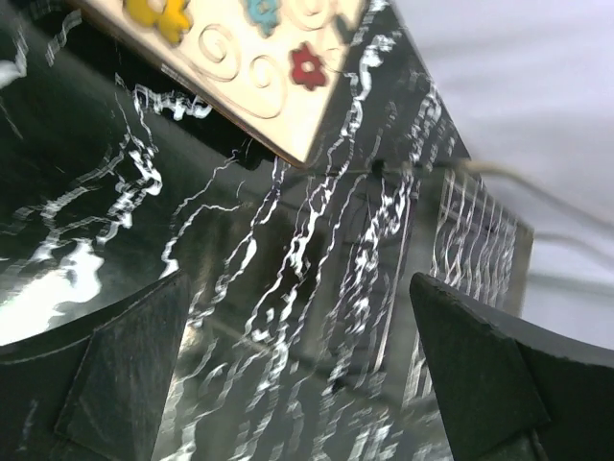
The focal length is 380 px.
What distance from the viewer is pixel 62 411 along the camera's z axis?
6.9 centimetres

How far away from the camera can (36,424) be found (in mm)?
64

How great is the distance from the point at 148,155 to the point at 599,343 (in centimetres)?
93.7

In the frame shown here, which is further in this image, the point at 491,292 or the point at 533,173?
the point at 491,292

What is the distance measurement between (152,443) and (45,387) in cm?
5.8

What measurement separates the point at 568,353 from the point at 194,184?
25.8 centimetres

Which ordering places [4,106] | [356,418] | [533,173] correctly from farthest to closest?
[533,173], [356,418], [4,106]

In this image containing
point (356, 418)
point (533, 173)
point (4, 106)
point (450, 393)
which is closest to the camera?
point (450, 393)

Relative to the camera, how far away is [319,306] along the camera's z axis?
1.292 feet

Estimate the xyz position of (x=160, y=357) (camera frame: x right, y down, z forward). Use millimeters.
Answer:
(-46, 39, 116)

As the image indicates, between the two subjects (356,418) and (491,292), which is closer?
(356,418)

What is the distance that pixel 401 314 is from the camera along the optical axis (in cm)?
41.8

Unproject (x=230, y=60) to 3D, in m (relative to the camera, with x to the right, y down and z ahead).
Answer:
(-0.055, -0.123, 0.264)

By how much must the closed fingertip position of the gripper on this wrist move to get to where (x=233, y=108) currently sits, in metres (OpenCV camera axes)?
(-0.051, -0.109, 0.115)

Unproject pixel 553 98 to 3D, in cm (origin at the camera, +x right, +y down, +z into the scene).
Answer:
(29.9, -16.6, 45.3)

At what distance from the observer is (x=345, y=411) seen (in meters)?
0.44

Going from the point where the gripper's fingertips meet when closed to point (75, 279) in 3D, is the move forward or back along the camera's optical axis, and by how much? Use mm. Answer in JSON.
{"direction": "forward", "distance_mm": 82}

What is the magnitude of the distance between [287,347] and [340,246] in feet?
0.39

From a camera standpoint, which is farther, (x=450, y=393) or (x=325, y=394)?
(x=325, y=394)

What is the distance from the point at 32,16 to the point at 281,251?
235mm

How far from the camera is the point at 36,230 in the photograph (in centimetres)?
21.5

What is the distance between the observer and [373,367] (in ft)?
1.56

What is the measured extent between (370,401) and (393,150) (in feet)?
1.05

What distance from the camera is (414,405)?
39.2 centimetres

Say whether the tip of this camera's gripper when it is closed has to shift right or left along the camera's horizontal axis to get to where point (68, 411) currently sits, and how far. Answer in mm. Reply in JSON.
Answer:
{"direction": "left", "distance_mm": 44}

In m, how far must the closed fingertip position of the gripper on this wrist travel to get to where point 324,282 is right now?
0.25

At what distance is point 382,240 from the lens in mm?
463
